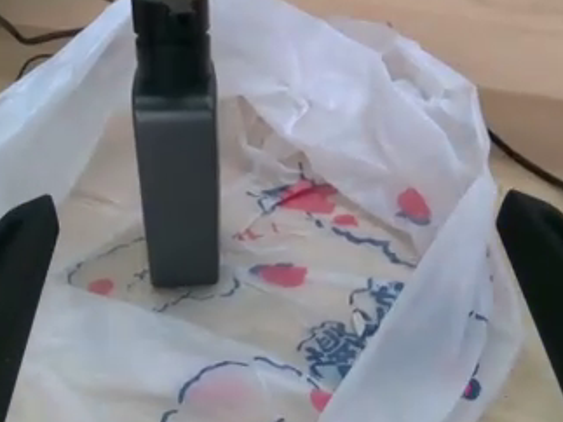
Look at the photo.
### What distance separates the bottle at <176, 149> from the camera?
0.243m

### Is point <481, 98> located more distant from the camera compared to the bag at <400, 114>? True or false?
True

### Please report the distance between the lens and point <326, 49>.
0.387m

### How do point <325, 51> and point <46, 238> compare, which is closer to the camera?
Point <46, 238>

